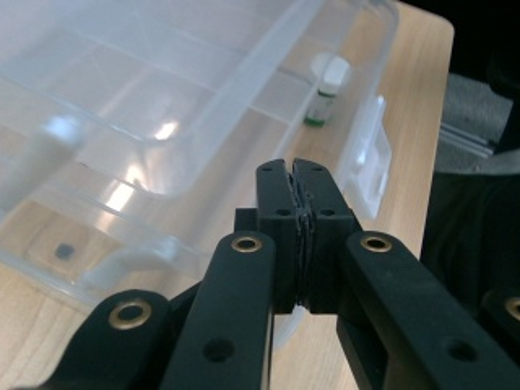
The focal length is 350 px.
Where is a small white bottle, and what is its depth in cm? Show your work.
Location: (335, 72)
Opposite edges: (312, 126), (342, 59)
Size in the image = √((342 − 312)² + (126 − 59)²) = 73 px
Actual size ≈ 6.6 cm
Depth = focal length × actual size ÷ size in the image = 350 × 6.6 ÷ 73 = 31.6 cm
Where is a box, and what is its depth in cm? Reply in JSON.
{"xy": [109, 109], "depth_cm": 31.5}
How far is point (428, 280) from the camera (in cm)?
6.6
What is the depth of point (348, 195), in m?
0.223
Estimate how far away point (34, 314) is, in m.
0.226
